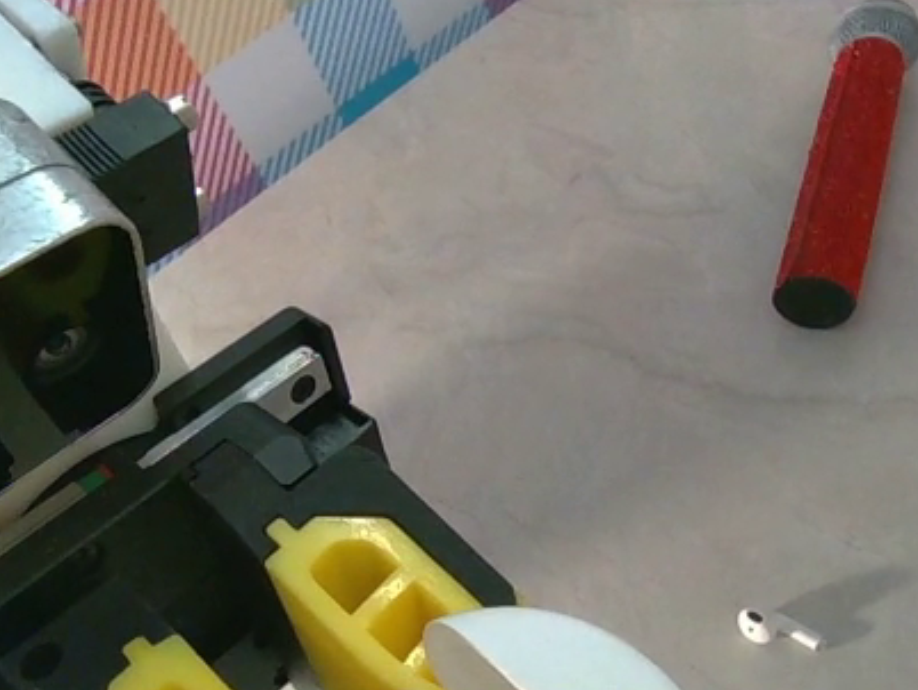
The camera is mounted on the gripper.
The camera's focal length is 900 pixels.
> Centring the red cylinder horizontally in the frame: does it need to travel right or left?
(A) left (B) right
A
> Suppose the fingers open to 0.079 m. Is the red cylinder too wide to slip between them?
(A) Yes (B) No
B
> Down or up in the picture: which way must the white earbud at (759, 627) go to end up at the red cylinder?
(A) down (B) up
B
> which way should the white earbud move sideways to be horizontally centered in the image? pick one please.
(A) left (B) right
A
